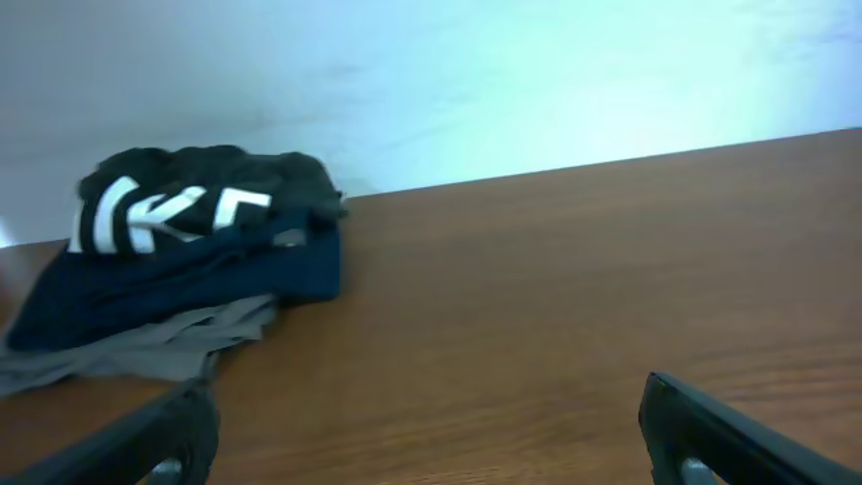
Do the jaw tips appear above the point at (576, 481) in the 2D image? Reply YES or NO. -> YES
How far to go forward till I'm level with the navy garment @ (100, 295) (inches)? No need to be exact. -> 9 inches
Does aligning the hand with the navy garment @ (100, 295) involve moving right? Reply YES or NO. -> NO
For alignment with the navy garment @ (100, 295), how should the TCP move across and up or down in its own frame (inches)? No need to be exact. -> 10 inches to the left, 5 inches down
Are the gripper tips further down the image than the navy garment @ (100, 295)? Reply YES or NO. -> YES
